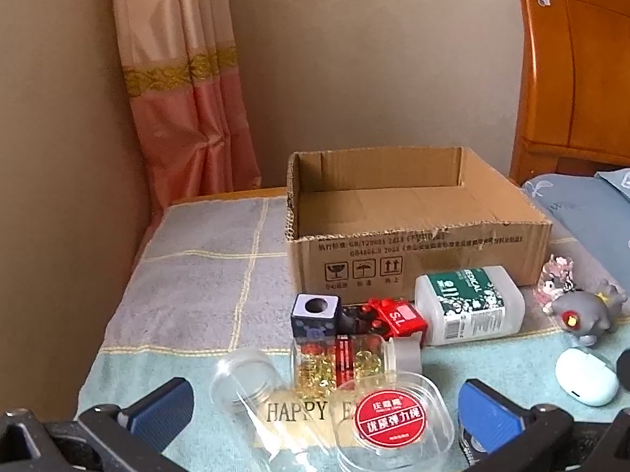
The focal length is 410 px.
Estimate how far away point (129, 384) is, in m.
0.314
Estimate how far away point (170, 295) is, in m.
0.404
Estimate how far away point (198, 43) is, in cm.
63.6
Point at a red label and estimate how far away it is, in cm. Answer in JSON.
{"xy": [388, 423], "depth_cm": 23.7}
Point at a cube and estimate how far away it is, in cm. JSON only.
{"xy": [315, 314], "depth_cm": 30.9}
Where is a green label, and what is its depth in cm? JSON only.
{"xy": [468, 304], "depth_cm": 31.9}
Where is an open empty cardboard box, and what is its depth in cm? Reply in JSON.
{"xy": [414, 242], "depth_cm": 34.5}
